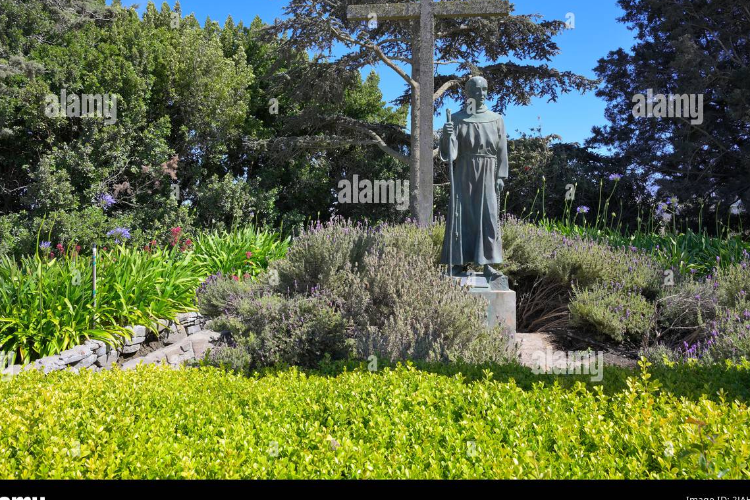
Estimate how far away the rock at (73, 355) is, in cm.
514.5
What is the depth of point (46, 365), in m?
4.88
